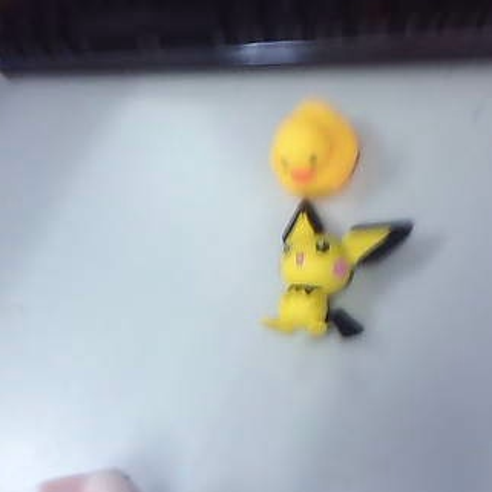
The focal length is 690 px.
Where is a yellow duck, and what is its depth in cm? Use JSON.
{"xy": [316, 146], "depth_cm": 31.7}
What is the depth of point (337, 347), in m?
0.317
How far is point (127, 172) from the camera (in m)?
0.410
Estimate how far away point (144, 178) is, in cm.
40.3
